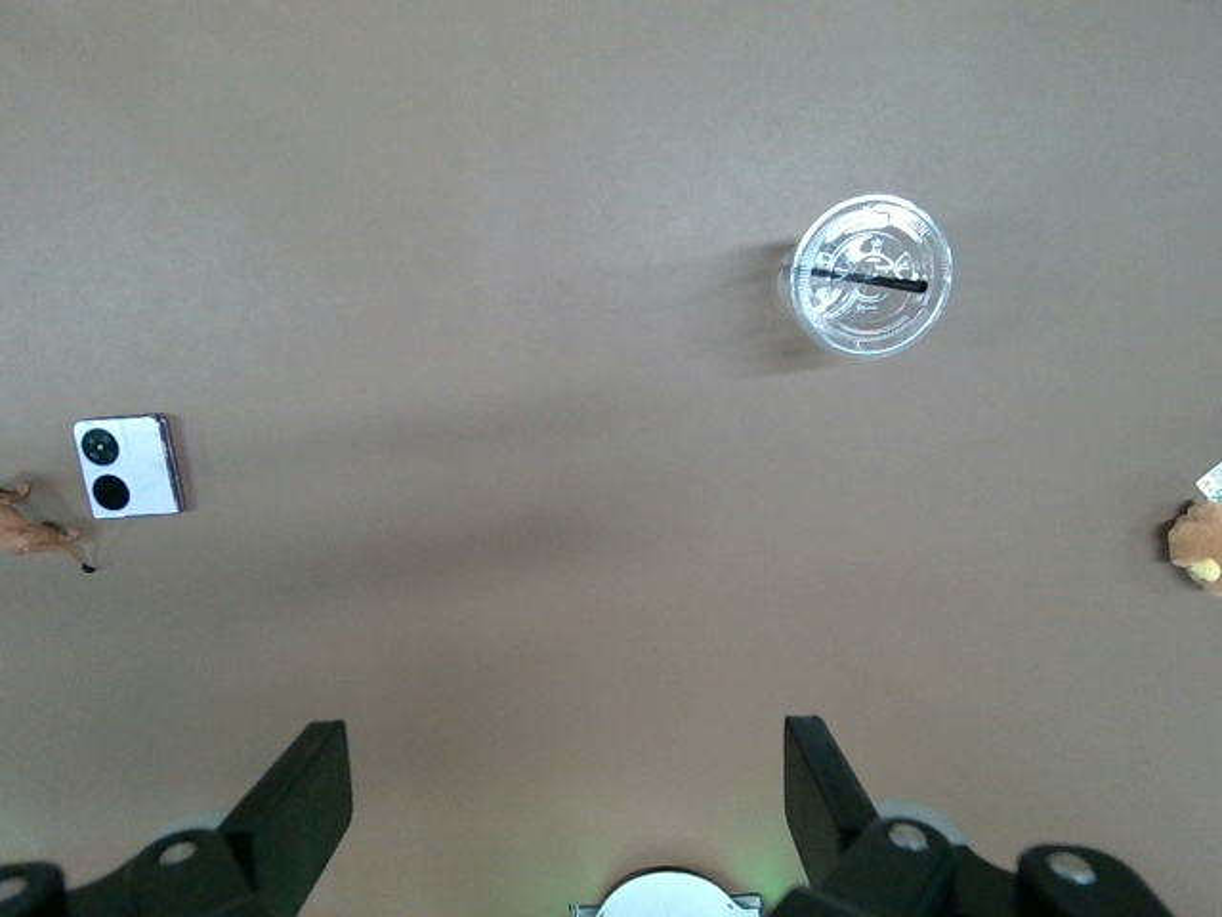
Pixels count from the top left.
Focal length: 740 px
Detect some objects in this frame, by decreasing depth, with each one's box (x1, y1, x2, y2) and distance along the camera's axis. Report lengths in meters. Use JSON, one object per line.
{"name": "white folding smartphone", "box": [74, 415, 185, 518], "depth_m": 0.615}
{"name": "brown animal figurine", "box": [0, 483, 95, 573], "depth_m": 0.603}
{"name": "clear plastic cup", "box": [781, 195, 953, 359], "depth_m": 0.452}

